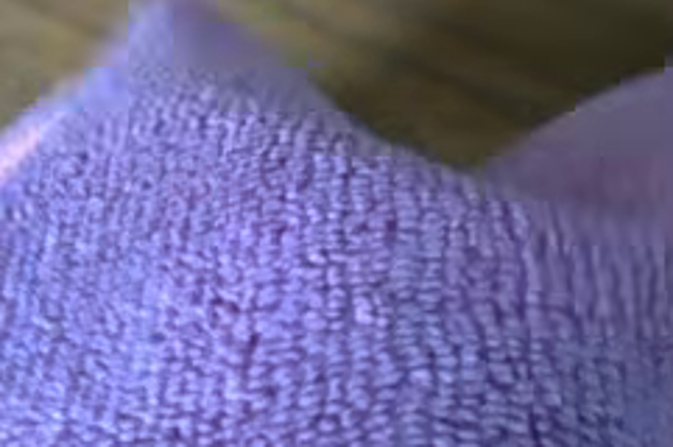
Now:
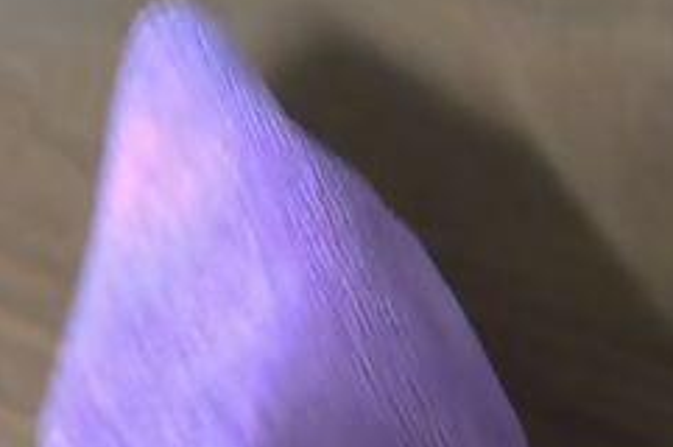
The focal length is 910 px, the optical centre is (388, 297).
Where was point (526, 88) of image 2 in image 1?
out of view
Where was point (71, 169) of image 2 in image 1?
out of view
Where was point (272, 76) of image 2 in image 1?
out of view
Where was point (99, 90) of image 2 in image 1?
out of view
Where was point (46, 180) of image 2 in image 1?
out of view
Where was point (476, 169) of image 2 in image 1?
out of view
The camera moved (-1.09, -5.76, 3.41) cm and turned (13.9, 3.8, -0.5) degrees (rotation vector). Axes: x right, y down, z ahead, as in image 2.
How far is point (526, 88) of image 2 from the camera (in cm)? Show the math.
In image 1: out of view, so can't triangulate
Depth by eye ~ 22.2 cm
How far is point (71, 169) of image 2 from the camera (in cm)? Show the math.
In image 1: out of view, so can't triangulate
Depth by eye ~ 24.5 cm
